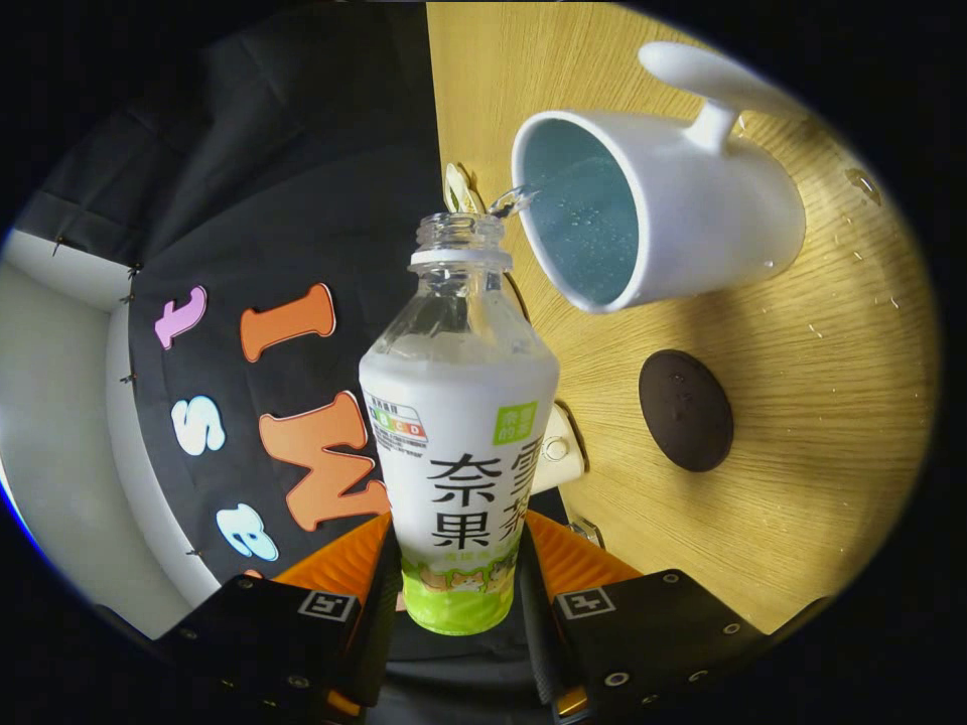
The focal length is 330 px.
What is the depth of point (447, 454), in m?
0.084
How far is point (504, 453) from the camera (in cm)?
8.6
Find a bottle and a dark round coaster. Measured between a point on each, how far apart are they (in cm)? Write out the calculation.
Bottle: pixel (456, 366), depth ≈ 7.8 cm
Dark round coaster: pixel (685, 406), depth ≈ 20.2 cm
Offset across the image ≈ 17.0 cm
Depth offset = 20.2 - 7.8 = 12.4 cm
Straight-line distance = √(offset across the image² + depth offset²) = √(17.0² + 12.4²) = 21.0 cm
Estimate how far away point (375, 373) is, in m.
0.082
